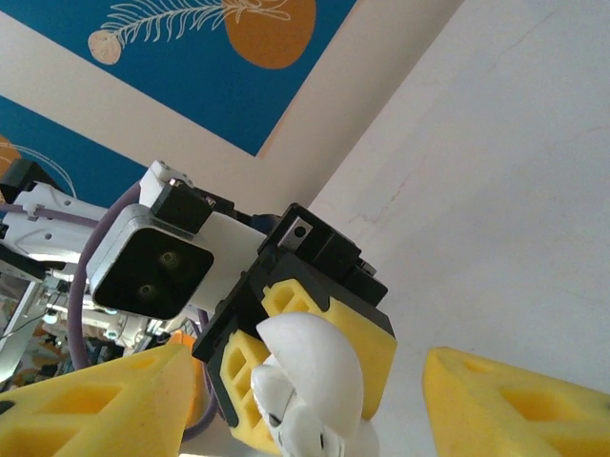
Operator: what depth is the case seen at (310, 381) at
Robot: Approximately 9.8 cm
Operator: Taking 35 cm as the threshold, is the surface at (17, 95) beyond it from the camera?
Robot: Yes
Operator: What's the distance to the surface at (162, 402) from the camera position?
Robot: Approximately 7.5 cm
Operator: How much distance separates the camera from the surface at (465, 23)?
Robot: Approximately 56.7 cm
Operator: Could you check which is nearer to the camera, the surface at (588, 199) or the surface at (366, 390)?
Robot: The surface at (366, 390)
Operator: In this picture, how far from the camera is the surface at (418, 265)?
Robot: Approximately 43.9 cm
